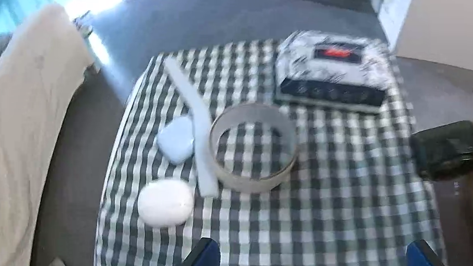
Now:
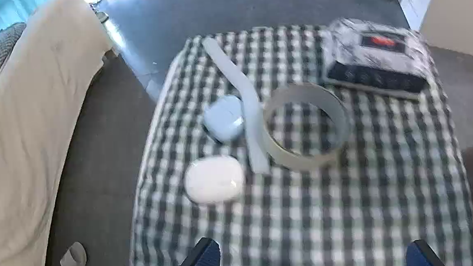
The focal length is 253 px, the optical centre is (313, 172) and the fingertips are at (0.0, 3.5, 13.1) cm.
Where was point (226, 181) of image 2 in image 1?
[176, 203]
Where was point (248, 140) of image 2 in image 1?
[196, 162]
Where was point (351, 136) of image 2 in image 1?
[303, 155]
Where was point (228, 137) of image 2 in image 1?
[180, 158]
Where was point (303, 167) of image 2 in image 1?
[251, 189]
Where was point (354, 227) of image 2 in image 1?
[305, 252]
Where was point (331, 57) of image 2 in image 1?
[284, 72]
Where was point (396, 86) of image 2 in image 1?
[352, 100]
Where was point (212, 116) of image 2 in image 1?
[166, 137]
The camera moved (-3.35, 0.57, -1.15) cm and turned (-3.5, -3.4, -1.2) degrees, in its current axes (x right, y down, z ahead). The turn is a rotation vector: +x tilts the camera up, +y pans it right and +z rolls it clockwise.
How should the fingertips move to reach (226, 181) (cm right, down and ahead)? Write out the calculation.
In image 1: (176, 203)
Lens distortion: too large to triangulate
Estimated depth ≈ 21.9 cm
Right of the camera ≈ -7.8 cm
Down from the camera ≈ 0.8 cm
Offset = (right, down, depth) - fingertips = (-7.8, 0.8, 21.9) - (0.0, 3.5, 13.1) = (-7.8, -2.7, 8.8) cm
If I closed now, would that point be between the fingertips? no
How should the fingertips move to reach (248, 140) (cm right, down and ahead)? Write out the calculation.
In image 1: (196, 162)
Lens distortion: too large to triangulate
Estimated depth ≈ 23.6 cm
Right of the camera ≈ -6.2 cm
Down from the camera ≈ -3.1 cm
Offset = (right, down, depth) - fingertips = (-6.2, -3.1, 23.6) - (0.0, 3.5, 13.1) = (-6.2, -6.6, 10.5) cm
If I closed now, would that point be between the fingertips? no
